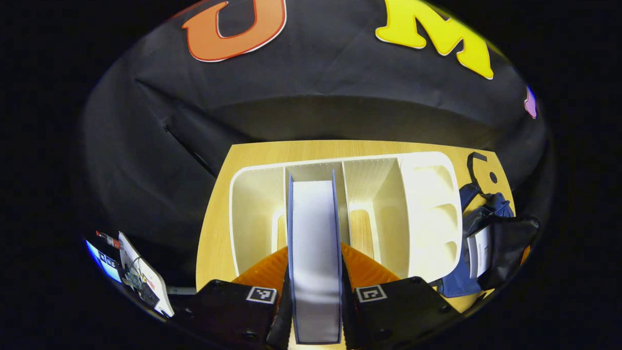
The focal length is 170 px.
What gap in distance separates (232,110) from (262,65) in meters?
0.178

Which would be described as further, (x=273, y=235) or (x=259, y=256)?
(x=273, y=235)

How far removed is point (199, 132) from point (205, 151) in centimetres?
12.6

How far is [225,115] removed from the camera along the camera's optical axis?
1.321 feet

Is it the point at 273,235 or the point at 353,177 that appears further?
the point at 273,235

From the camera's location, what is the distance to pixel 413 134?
39.8 cm

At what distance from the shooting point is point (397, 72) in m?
0.243

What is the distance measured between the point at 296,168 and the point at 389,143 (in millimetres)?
354

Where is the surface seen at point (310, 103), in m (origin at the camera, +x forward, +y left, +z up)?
(0.359, 0.003, 0.197)

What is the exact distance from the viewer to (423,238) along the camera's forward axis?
0.170m

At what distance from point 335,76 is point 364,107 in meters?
0.112

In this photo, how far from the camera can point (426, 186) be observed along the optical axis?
0.641 ft

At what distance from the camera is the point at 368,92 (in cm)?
30.5

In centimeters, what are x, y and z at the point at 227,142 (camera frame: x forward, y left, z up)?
(53.8, 31.5, 13.9)

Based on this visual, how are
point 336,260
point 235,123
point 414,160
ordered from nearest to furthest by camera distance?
point 336,260, point 414,160, point 235,123

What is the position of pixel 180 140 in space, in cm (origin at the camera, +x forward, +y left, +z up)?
(46.9, 51.9, 15.9)

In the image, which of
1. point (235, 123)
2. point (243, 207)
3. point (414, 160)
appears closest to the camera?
point (414, 160)

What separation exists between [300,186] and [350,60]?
1.038 feet

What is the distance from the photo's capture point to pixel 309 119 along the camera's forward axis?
407 millimetres

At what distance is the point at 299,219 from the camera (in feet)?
0.394

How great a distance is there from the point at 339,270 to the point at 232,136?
1.818 ft

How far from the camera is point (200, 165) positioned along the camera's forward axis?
1.978 ft
